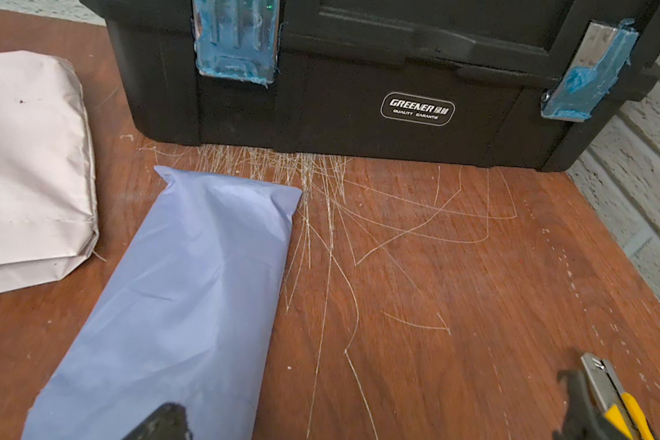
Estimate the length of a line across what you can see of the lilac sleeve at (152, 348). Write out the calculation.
True size ≈ 8.1 cm
Opposite edges: (78, 334), (263, 371)
Apparent size = √((263 - 78)² + (371 - 334)²) = 189 px
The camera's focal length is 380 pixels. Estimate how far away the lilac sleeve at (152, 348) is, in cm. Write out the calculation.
Depth = focal length × true size / apparent size = 380 × 8.1 / 189 = 16.3 cm
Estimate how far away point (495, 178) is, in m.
0.36
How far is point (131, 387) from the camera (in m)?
0.15
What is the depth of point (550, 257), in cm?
30.7
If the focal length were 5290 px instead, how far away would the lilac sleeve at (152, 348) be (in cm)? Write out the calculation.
Depth = focal length × true size / apparent size = 5290 × 8.1 / 189 = 226.7 cm
